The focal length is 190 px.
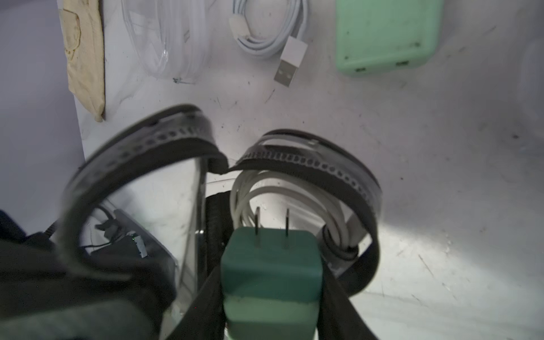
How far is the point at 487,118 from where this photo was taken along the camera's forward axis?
8.8 centimetres

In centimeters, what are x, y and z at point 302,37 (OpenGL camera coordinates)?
(2.2, 7.5, -11.9)

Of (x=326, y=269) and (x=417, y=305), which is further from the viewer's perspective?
(x=417, y=305)

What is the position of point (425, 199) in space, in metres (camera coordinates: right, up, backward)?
(0.088, -0.017, -0.107)

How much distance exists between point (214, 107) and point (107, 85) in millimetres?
244

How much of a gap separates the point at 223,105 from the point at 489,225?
18.9 centimetres

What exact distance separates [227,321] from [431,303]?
0.122m

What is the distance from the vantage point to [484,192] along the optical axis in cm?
9.4

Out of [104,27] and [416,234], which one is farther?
[104,27]

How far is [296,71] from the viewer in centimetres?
12.4

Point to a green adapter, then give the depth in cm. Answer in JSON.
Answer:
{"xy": [271, 258], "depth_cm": 7.7}

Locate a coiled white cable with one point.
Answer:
(294, 191)

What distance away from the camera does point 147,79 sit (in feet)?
0.771

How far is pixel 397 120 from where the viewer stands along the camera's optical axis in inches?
4.20

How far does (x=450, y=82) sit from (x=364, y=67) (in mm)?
43

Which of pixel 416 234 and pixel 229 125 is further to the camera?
pixel 229 125

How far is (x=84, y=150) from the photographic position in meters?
0.427

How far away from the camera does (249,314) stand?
0.259 feet

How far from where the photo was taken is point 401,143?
0.353ft
